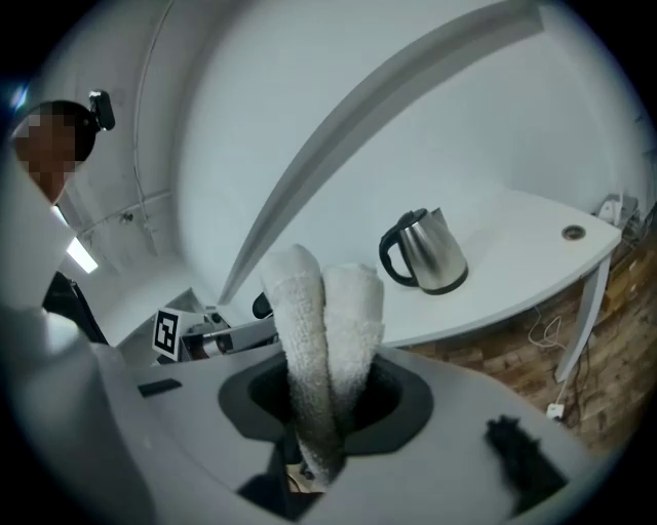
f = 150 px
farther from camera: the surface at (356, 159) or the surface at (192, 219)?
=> surface at (192, 219)
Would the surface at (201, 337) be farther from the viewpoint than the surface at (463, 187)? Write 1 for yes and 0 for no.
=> 0
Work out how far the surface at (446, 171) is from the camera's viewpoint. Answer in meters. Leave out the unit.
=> 0.525
